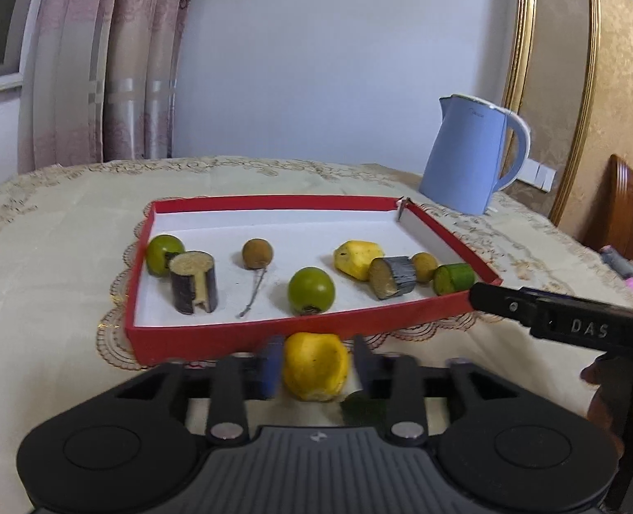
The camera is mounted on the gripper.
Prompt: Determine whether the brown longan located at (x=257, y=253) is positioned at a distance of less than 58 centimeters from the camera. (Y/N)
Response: Y

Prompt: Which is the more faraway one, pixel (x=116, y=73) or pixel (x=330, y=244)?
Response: Pixel (x=116, y=73)

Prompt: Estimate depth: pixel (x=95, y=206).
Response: 32.6 centimeters

